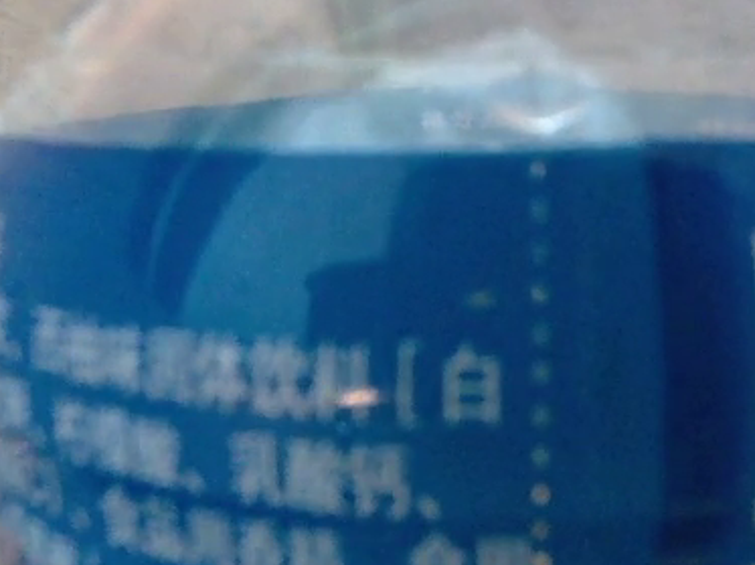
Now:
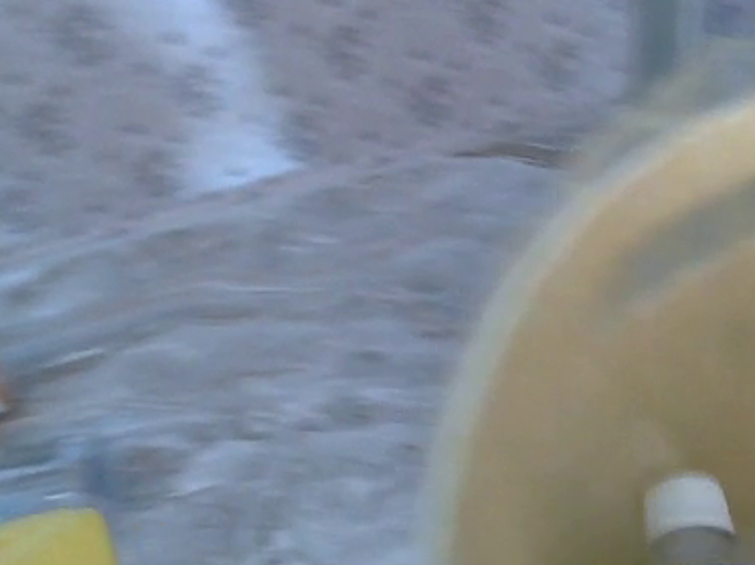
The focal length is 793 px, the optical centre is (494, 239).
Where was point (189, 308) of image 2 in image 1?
out of view
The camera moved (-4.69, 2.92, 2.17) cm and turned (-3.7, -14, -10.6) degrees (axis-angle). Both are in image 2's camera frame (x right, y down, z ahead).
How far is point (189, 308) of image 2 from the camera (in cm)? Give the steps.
In image 1: out of view, so can't triangulate
Depth ~ 58.4 cm
